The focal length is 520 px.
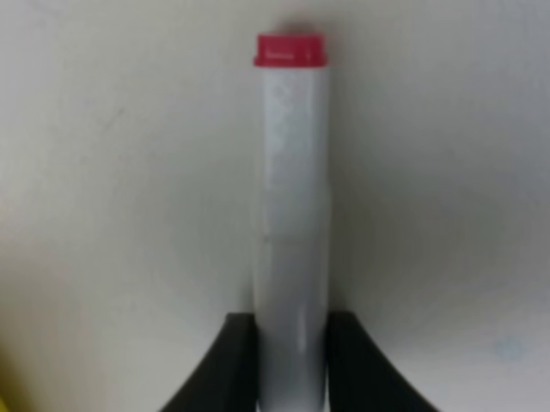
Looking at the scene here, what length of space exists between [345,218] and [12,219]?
0.080 meters

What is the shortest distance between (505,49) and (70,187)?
0.099m

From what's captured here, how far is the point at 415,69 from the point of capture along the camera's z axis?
0.357 ft

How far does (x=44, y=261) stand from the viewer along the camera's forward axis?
130mm

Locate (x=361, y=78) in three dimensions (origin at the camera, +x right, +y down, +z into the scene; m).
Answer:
(0.018, -0.028, 0.110)

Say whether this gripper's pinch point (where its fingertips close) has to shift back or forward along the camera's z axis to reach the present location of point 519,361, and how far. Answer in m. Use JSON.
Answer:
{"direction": "back", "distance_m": 0.024}

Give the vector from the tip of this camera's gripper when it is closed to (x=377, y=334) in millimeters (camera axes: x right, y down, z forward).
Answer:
(21, 1, 13)

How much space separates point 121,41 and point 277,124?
3.8cm

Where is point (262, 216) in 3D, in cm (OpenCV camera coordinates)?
(-0.3, 0.1, 10.8)

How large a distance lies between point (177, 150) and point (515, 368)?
0.082 metres

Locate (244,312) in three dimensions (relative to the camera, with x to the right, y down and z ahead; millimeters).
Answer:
(-8, 26, 131)

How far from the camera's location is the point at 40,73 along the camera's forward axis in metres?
0.112

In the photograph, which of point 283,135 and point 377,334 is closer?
point 283,135

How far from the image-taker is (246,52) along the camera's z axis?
10.9 centimetres

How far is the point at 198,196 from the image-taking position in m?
0.122

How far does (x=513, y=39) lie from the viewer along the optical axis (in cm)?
10.4

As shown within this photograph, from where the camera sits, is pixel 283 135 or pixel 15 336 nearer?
pixel 283 135

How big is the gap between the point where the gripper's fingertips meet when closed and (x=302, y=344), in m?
0.007

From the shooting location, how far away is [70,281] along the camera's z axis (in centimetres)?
13.2

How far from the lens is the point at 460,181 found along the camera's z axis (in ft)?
0.383

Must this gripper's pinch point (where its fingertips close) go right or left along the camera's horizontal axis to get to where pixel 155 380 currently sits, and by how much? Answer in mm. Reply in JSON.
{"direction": "left", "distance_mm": 38}

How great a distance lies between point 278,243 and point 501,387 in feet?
0.173

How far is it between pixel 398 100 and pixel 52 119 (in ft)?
0.248

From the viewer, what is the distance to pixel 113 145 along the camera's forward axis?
0.387ft
